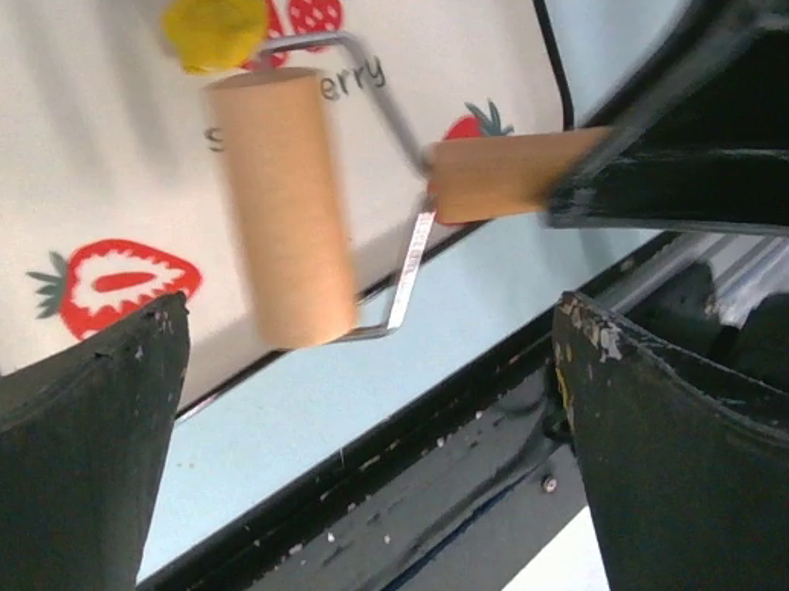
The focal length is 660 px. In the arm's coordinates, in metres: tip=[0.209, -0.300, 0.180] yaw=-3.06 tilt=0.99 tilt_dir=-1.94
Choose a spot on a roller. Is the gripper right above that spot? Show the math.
Roller: pixel (281, 206)
Going straight down, the gripper lands at: (156, 263)
Gap right in the picture ~ 0.014 m
Gap up in the picture ~ 0.024 m
Picture right, in the arm's axes = (cos(yaw), sin(yaw)) = (cos(-3.06), sin(-3.06)) = (-0.997, -0.082)
Picture up, in the arm's axes = (-sin(yaw), cos(yaw)) = (0.082, -0.997)
Move = gap right * picture right + gap up * picture up = 0.014 * (-0.997, -0.082) + 0.024 * (0.082, -0.997) = (-0.012, -0.025) m
New position = tip + move = (0.209, -0.300) + (-0.012, -0.025) = (0.197, -0.325) m
Distance to move = sqrt((-0.012)**2 + (-0.025)**2) = 0.028 m
Lined up (within 0.02 m)? 0.028 >= 0.02, so no
